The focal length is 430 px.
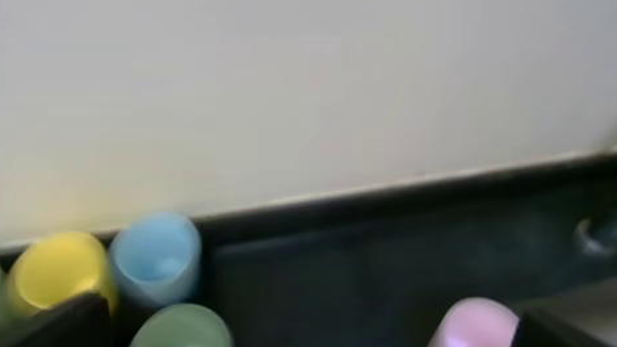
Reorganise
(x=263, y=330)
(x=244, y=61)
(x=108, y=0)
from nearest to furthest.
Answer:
(x=108, y=0)
(x=244, y=61)
(x=263, y=330)

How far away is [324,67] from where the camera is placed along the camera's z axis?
0.326 m

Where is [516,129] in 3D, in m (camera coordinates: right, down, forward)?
(0.222, -0.047, 0.467)

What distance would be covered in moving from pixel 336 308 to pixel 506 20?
1.023ft

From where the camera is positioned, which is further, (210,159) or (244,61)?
(210,159)

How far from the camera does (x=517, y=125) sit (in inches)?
18.25

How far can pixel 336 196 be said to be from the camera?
465 mm

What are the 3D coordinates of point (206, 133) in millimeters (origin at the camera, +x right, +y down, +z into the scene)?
(-82, -32, 340)

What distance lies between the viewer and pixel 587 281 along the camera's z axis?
520mm

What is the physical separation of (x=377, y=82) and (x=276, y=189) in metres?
0.145

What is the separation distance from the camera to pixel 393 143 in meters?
0.422

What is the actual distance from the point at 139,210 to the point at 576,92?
452 millimetres

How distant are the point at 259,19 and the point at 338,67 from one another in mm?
75

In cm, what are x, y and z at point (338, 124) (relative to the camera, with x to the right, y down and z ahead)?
(2.5, -4.3, 37.7)

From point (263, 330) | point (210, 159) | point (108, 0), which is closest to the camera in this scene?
point (108, 0)

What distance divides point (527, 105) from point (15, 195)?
1.576 ft

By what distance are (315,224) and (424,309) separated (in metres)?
0.153

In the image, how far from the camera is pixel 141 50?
0.895ft

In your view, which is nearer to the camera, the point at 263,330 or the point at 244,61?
the point at 244,61

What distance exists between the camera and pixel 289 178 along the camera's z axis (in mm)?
416

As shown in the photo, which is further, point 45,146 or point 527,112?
point 527,112

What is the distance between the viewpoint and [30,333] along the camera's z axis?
72 mm

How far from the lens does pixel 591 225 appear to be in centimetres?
55.6
